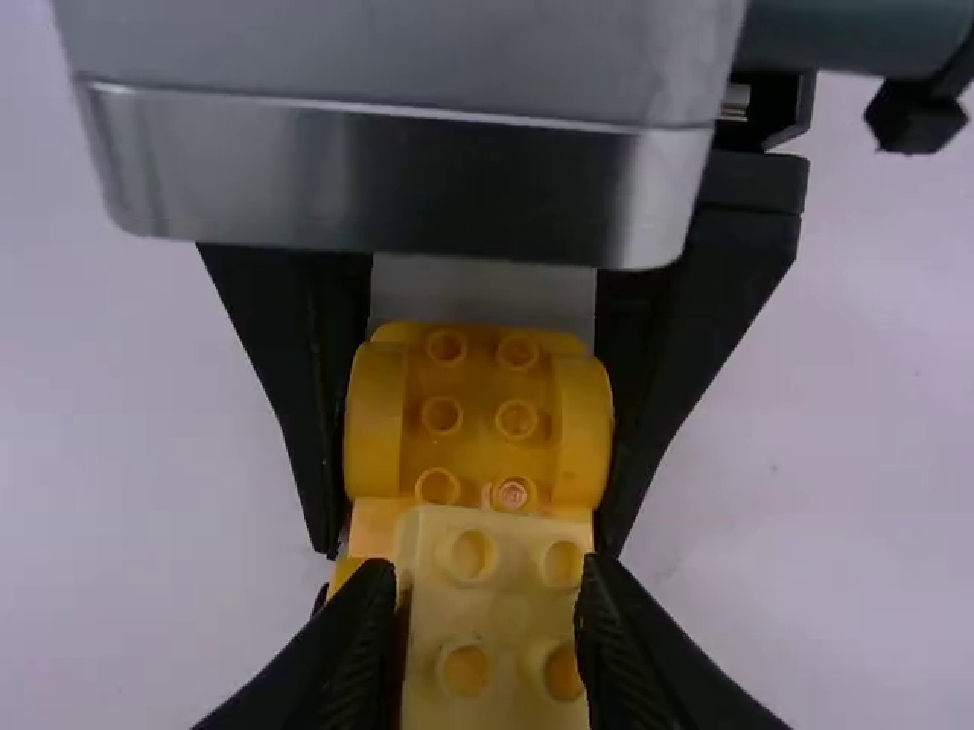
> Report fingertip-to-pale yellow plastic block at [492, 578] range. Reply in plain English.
About 0.2 cm straight-line.
